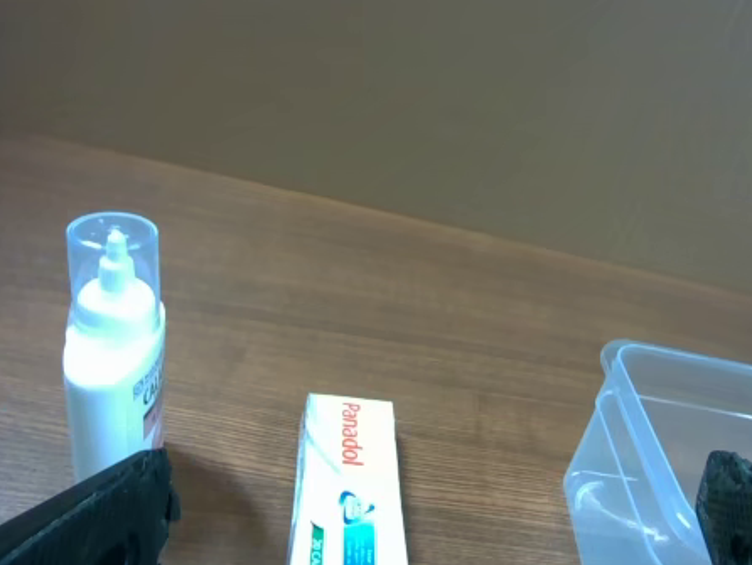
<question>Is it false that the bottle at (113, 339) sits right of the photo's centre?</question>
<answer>Yes.</answer>
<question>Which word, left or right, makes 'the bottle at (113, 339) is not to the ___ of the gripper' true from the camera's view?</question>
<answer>Right.</answer>
